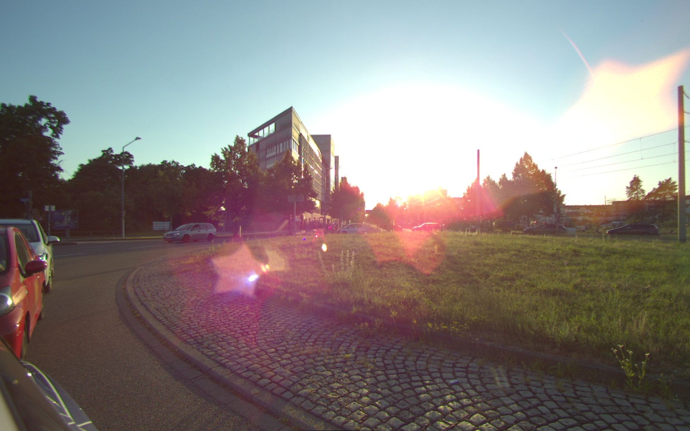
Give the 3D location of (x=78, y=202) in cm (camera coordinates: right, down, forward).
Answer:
(-3756, -162, 5160)

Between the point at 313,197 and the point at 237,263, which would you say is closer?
the point at 237,263

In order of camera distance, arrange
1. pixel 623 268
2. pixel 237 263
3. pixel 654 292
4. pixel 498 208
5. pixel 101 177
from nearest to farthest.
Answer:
pixel 654 292
pixel 623 268
pixel 237 263
pixel 101 177
pixel 498 208

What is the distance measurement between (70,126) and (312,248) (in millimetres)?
42840

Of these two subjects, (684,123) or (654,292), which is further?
(684,123)

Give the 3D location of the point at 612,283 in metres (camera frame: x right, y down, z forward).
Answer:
(4.78, 1.19, 6.29)

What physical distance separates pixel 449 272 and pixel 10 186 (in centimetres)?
5061

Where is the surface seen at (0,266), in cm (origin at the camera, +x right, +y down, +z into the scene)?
(-350, 52, 370)

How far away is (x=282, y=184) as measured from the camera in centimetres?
5162

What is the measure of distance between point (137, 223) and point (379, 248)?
60.1m

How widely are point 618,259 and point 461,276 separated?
5165mm

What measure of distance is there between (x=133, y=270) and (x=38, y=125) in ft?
140

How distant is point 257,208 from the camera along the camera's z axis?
160 feet

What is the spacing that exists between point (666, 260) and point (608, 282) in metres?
3.79

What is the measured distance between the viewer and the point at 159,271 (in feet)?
33.5

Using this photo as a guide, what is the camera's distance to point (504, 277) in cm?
712

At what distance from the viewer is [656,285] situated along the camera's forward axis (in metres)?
5.90

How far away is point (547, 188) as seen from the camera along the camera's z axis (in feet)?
212

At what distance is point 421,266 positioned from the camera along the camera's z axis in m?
9.07

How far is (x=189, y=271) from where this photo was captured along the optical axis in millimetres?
9758

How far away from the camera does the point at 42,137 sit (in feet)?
140

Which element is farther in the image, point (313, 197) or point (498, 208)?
point (498, 208)

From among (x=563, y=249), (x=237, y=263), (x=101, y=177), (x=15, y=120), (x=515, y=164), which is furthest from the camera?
(x=515, y=164)
